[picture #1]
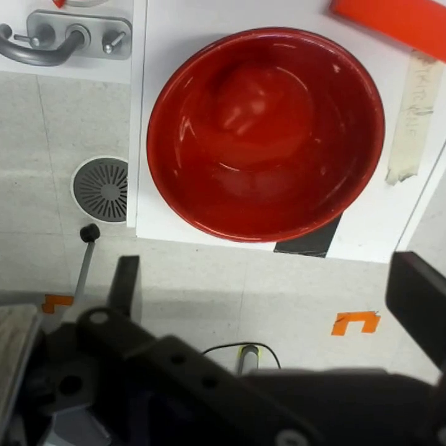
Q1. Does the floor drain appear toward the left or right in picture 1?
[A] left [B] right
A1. [A] left

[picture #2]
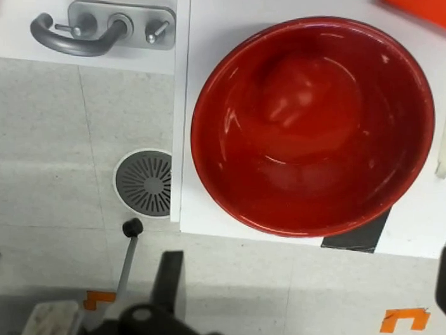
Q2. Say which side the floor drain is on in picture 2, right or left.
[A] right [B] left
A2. [B] left

